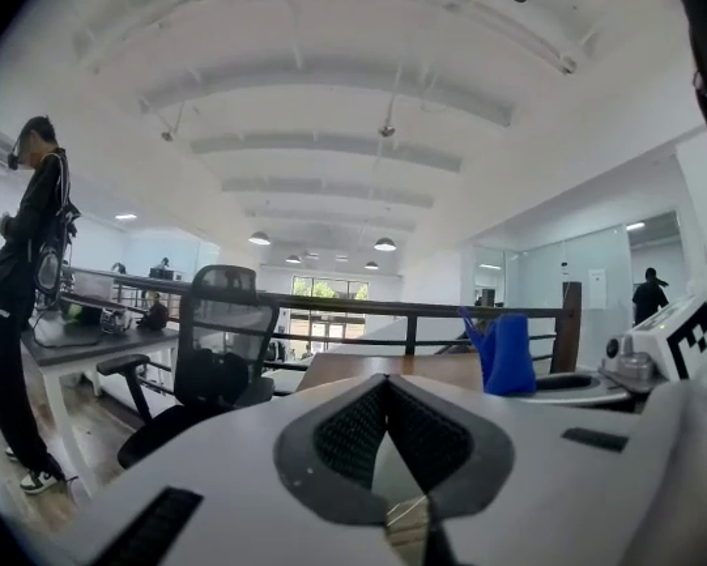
From the viewpoint of this photo, the point at (x=439, y=137) is 2.56 m away.
The distance between the lens and the point at (x=211, y=367) is 0.78 m.
Checking the point at (x=226, y=153) against the point at (x=352, y=113), the one with less depth is the point at (x=352, y=113).
The distance between the lens and the point at (x=221, y=124) is 2.51 m.
For the point at (x=441, y=162) versus the point at (x=200, y=252), closer to the camera is the point at (x=441, y=162).
Between the point at (x=211, y=367) and the point at (x=439, y=137), the distance is 3.80 m.
